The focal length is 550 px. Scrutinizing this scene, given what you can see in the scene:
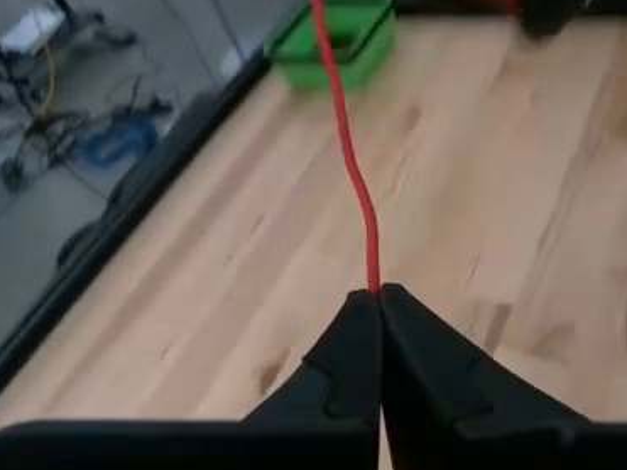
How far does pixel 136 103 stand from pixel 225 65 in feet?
1.324

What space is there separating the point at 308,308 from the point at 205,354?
87 millimetres

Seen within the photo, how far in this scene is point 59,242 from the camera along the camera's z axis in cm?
186.2

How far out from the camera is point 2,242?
1.982m

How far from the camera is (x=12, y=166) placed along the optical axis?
2.232m

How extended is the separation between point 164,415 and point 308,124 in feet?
1.007

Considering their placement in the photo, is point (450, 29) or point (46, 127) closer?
point (450, 29)

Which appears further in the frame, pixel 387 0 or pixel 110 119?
pixel 110 119

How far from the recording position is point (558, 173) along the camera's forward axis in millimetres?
417

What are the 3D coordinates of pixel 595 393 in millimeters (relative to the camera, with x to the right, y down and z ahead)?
(163, 91, 314)

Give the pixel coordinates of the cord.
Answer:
(352, 168)

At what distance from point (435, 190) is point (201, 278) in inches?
8.30

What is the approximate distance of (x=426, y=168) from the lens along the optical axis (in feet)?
1.531

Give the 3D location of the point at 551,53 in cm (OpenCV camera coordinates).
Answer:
(22.3, -17.0, 50.2)

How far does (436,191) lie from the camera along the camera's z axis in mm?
447

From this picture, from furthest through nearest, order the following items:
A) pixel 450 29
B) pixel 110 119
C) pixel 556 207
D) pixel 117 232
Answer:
pixel 110 119 → pixel 450 29 → pixel 117 232 → pixel 556 207

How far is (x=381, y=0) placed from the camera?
572 millimetres

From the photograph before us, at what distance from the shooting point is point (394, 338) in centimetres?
8.4
